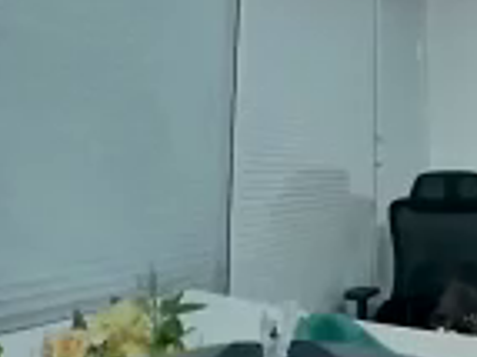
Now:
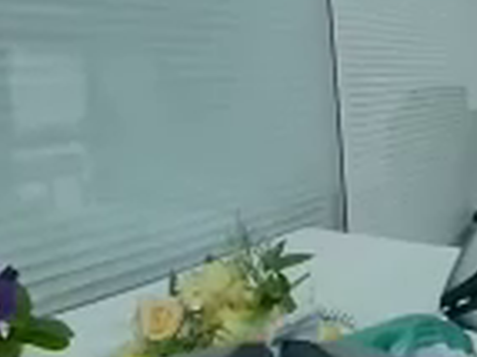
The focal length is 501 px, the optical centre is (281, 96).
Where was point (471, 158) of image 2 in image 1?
[347, 240]
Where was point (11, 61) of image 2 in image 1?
out of view
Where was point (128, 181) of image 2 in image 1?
[29, 223]
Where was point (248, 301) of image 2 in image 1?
[147, 339]
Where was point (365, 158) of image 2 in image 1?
[246, 228]
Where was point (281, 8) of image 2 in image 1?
[188, 80]
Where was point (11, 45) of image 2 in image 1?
out of view
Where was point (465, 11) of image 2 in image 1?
[352, 102]
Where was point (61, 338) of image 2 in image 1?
out of view
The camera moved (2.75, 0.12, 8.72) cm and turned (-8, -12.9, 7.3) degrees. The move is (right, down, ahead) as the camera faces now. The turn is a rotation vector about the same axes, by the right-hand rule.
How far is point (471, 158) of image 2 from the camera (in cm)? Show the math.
Match in image 1: (347, 240)
Lens distortion: too large to triangulate
Depth ≈ 162.0 cm
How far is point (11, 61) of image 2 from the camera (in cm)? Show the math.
Match in image 1: out of view, so can't triangulate
Depth ≈ 56.2 cm
